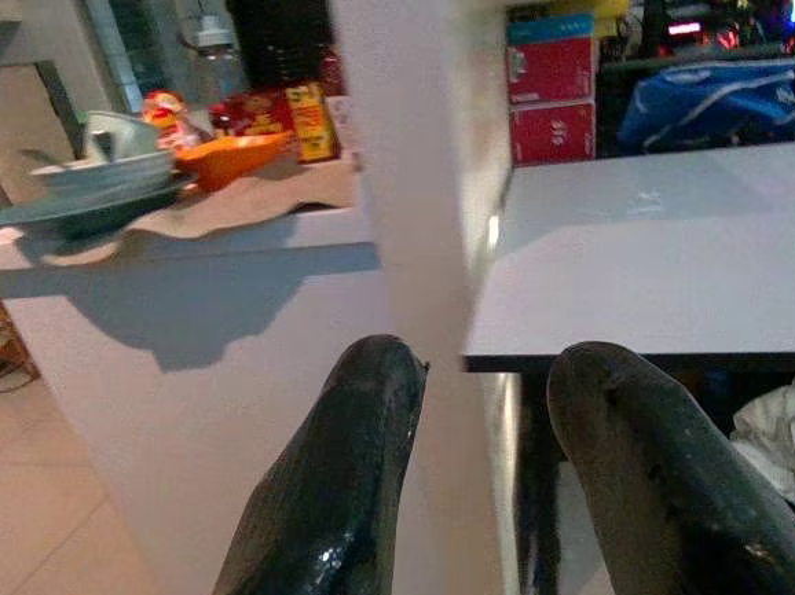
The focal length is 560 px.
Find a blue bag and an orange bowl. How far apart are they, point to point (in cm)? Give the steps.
Blue bag: at (695, 103), depth ≈ 96.7 cm
Orange bowl: at (218, 161), depth ≈ 69.4 cm
Offset in the image plane ≈ 74.3 cm
Depth offset = 96.7 − 69.4 = 27.3 cm
Distance = √(offset in the image plane² + depth offset²) = √(74.3² + 27.3²) = 79.2 cm
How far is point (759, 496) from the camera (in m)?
0.060
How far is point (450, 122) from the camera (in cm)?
46.1
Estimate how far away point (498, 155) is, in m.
0.811
